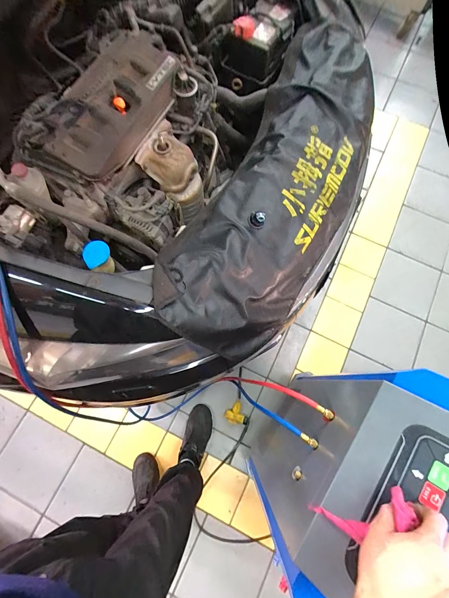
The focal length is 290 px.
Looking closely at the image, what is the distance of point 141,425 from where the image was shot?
130.7cm

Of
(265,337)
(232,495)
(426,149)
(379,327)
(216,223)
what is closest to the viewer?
(216,223)

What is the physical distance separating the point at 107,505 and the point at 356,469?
1.211m

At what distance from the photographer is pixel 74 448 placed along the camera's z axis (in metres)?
1.302

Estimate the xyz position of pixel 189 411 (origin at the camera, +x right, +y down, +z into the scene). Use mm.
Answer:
(-160, 516, 1303)

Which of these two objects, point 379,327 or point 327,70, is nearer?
point 327,70

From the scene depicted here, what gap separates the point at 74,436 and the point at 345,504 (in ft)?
4.106

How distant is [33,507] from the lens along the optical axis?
1220mm

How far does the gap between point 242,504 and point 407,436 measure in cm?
101.8

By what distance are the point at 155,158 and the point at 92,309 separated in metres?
0.485

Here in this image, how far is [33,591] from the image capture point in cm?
43.6

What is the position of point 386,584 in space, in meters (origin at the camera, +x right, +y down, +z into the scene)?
(0.186, 0.326, 0.326)

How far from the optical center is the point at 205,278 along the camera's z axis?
653mm

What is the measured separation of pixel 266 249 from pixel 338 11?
83.5cm

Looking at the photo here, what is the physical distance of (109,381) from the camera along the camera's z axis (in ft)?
2.301

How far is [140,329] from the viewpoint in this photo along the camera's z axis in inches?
23.12

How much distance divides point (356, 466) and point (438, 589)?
0.163 metres

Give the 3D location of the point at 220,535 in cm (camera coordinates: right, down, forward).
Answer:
(-1.6, 98.2, 118.6)

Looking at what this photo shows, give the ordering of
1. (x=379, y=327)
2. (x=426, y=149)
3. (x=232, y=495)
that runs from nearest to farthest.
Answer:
1. (x=232, y=495)
2. (x=379, y=327)
3. (x=426, y=149)

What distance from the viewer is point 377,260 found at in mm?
1528

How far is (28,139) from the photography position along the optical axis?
0.706 meters

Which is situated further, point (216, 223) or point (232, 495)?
point (232, 495)

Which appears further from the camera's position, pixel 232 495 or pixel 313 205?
pixel 232 495
